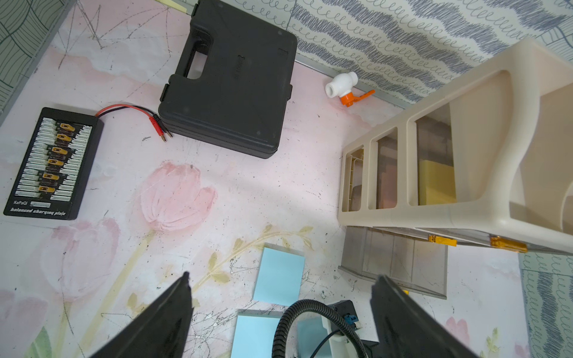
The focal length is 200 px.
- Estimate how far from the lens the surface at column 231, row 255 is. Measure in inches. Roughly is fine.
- Its depth is about 13 in.
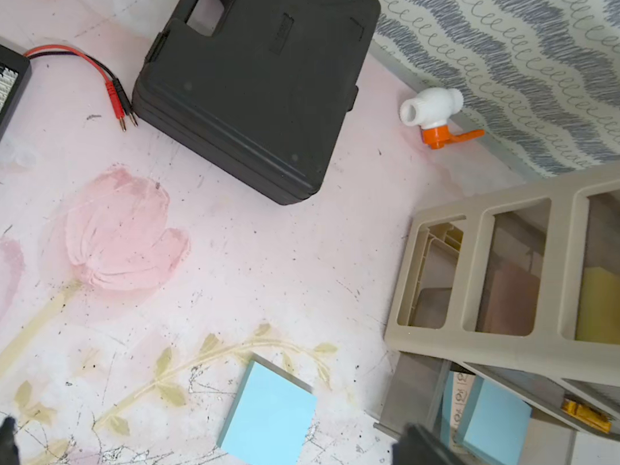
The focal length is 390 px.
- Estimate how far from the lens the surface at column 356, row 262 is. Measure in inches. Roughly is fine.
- Its depth is about 18 in.
